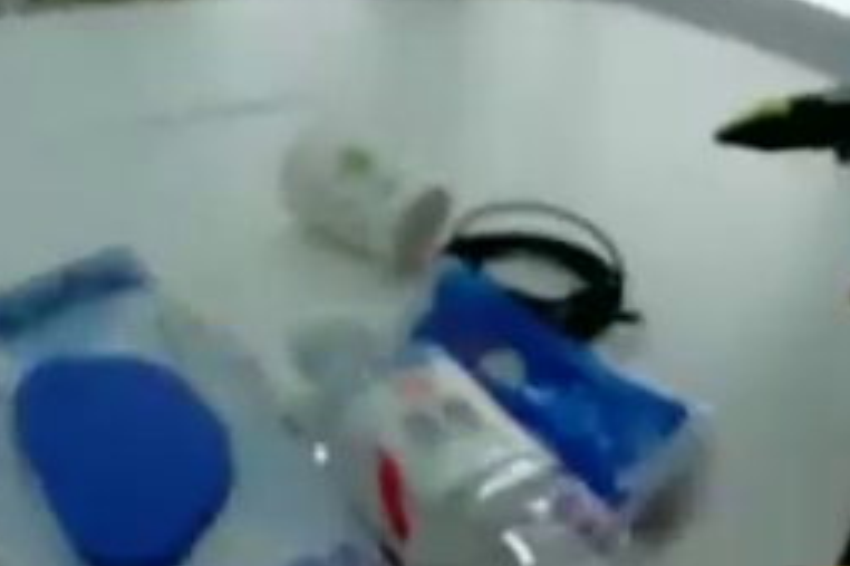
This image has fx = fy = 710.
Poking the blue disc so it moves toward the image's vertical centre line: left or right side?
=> left
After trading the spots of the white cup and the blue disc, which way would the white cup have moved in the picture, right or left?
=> left
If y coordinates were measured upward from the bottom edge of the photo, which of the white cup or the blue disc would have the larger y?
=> the white cup
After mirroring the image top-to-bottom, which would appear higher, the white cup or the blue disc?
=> the blue disc
